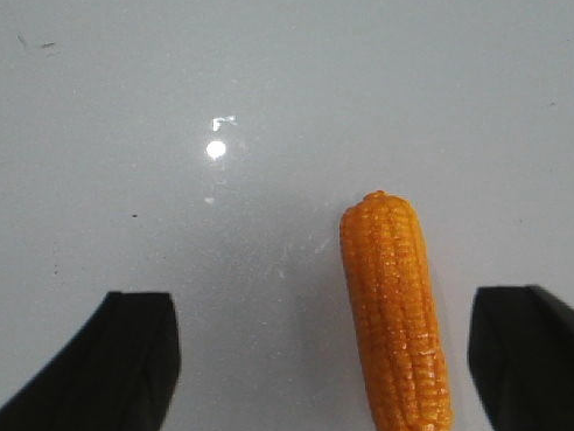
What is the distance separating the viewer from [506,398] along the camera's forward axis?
95mm

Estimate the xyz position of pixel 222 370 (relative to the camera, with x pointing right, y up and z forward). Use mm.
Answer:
(-34, -83, 318)

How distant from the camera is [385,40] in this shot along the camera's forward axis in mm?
389

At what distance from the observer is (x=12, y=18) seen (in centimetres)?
43.4

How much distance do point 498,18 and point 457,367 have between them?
237 millimetres

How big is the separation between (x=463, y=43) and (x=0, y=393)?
350 mm

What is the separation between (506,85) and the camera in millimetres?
363

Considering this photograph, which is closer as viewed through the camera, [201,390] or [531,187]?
[201,390]

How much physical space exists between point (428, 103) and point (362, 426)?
0.650ft

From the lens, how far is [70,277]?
348 mm

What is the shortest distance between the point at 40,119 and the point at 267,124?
15.5 centimetres

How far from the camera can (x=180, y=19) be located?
16.37 inches

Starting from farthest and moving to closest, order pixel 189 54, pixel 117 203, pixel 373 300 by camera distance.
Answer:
pixel 189 54, pixel 117 203, pixel 373 300

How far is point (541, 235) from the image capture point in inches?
12.76

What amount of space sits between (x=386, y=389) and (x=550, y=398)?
0.182m

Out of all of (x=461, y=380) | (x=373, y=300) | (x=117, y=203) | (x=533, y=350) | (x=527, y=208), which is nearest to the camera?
(x=533, y=350)

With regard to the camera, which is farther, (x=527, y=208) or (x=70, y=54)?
(x=70, y=54)

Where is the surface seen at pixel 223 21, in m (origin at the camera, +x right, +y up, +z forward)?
(-0.046, 0.140, 0.411)

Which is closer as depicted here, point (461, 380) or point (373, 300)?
point (373, 300)

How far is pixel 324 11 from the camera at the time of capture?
0.404 metres

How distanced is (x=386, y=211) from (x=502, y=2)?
202 millimetres

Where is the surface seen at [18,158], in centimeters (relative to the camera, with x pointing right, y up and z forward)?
(-17.5, 3.8, 38.4)

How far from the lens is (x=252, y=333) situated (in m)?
0.323
